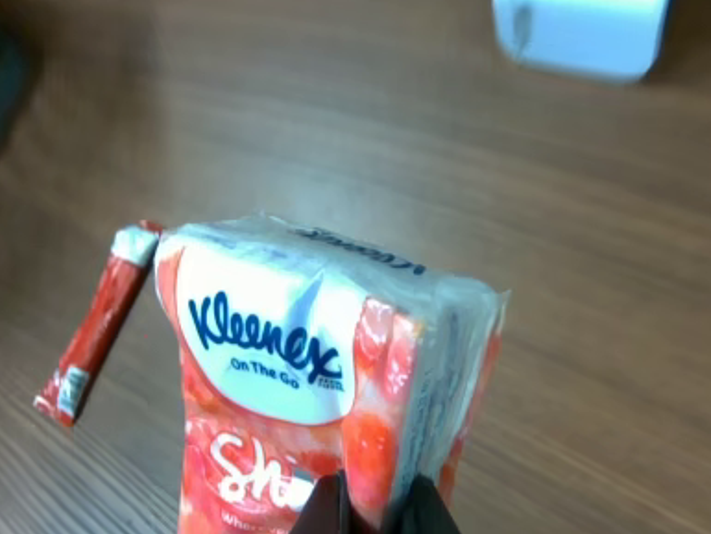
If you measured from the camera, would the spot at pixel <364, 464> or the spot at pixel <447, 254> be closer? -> The spot at pixel <364, 464>
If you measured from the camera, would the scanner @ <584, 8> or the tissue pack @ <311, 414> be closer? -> The tissue pack
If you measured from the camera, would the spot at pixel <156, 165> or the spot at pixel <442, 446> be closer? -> The spot at pixel <442, 446>
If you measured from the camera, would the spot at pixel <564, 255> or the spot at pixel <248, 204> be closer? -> The spot at pixel <564, 255>
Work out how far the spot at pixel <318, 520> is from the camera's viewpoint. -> 7.5 centimeters
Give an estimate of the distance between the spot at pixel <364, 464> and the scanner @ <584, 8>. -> 29.6 centimeters
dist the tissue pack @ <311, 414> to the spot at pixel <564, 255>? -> 26.3 centimeters
